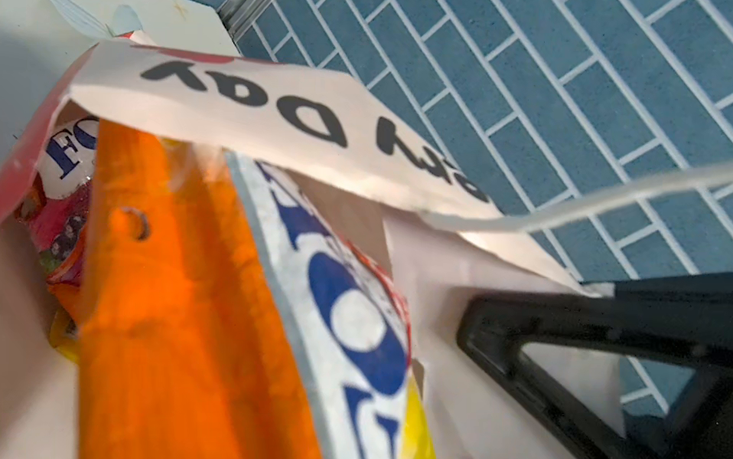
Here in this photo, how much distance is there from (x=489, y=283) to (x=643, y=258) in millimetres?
480

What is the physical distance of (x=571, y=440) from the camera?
0.143 metres

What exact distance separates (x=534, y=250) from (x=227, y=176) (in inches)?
3.38

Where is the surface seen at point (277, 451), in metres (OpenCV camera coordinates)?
(-0.011, 0.025, 0.063)

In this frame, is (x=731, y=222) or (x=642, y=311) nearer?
(x=642, y=311)

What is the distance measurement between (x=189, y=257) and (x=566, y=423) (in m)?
0.109

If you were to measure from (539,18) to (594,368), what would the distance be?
0.499 metres

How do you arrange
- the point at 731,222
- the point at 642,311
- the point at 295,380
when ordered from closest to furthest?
the point at 295,380 < the point at 642,311 < the point at 731,222

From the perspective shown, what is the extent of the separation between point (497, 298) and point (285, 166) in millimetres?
72

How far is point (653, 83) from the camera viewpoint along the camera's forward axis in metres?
0.547

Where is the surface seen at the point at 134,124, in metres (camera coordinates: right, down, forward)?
(-0.041, -0.017, 0.083)

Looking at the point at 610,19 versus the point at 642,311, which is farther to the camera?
the point at 610,19

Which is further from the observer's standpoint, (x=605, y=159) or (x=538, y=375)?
(x=605, y=159)

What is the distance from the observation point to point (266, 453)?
0.062 meters

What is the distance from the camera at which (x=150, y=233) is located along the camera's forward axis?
7.4 centimetres

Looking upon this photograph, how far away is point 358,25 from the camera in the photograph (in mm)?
640

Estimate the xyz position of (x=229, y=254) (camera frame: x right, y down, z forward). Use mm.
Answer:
(-21, 4, 75)

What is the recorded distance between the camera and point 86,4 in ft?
1.304

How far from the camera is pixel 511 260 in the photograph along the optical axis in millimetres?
137

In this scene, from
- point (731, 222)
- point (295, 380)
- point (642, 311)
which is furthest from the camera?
point (731, 222)

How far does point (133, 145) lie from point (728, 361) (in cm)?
12.9

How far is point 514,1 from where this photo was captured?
57.9cm

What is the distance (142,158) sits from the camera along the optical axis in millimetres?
82
